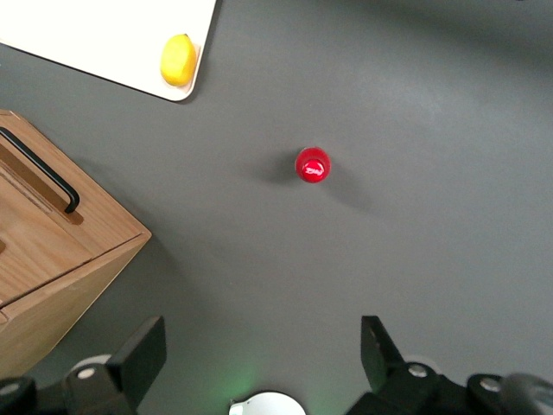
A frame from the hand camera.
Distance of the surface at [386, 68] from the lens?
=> About 55.5 cm.
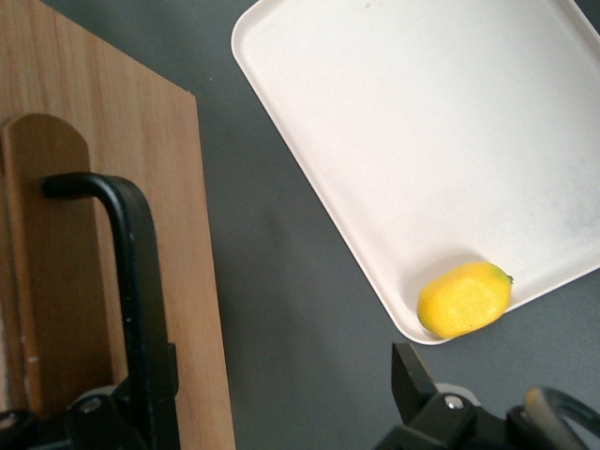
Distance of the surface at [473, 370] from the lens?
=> About 33.8 cm.
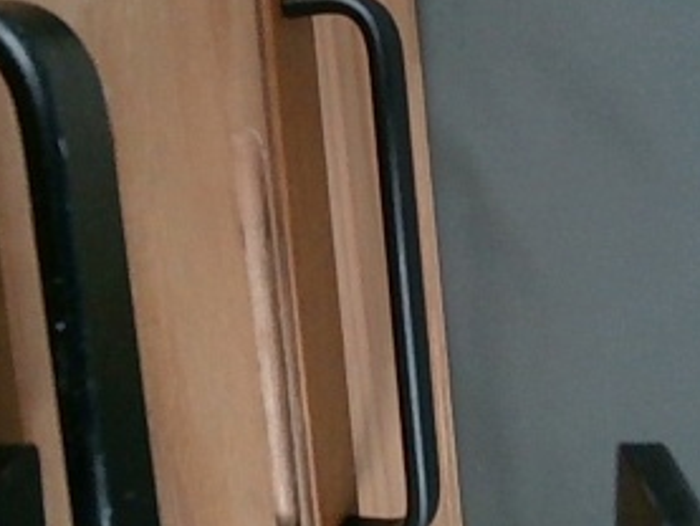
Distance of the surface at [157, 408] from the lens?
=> About 22.0 cm.
